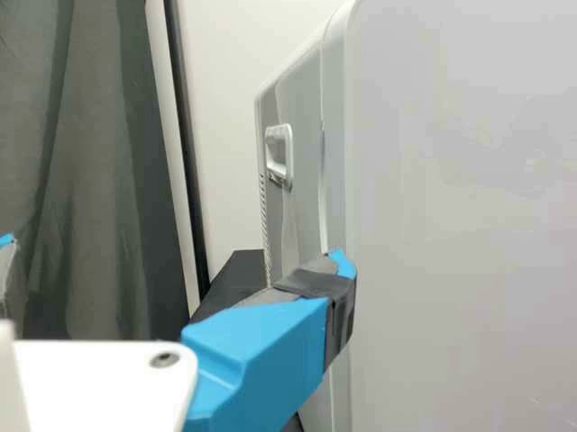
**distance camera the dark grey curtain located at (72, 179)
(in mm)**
815 millimetres

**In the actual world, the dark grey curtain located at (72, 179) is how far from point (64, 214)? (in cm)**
7.8 centimetres

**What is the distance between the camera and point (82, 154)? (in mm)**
797 millimetres

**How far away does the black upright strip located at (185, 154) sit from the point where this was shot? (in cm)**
84.6 centimetres

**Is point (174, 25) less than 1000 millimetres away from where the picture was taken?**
yep

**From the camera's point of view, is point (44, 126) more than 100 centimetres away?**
nope

